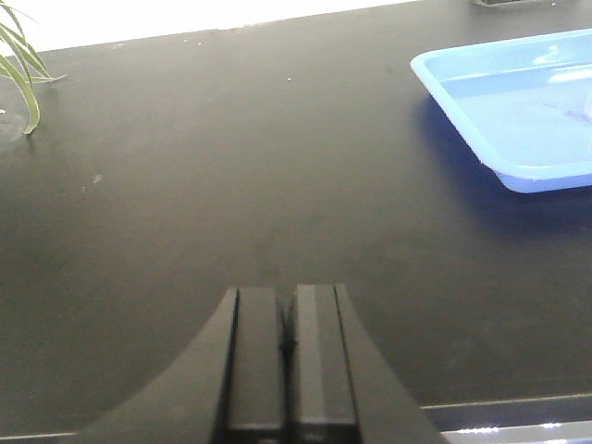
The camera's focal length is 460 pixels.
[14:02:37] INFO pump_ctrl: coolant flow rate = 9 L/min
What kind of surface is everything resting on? Things are resting on a dark, slightly reflective tabletop.
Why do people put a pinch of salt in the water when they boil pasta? The salt seasons the pasta as it cooks, so it tastes better.
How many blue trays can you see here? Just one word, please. One
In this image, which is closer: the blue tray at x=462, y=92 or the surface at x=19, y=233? The surface at x=19, y=233 is nearer.
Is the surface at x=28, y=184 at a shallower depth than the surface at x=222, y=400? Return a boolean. false
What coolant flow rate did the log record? The log recorded a coolant flow rate of 9 L/min.
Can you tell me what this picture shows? A gripper reaches over a dark, shiny tabletop that holds a light blue tray on the right and some thin green leaves at the upper left.
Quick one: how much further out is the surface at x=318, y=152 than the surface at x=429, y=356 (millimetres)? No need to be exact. That's about 179 millimetres.
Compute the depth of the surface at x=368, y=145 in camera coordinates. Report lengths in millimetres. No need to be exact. Roughly 413 millimetres.
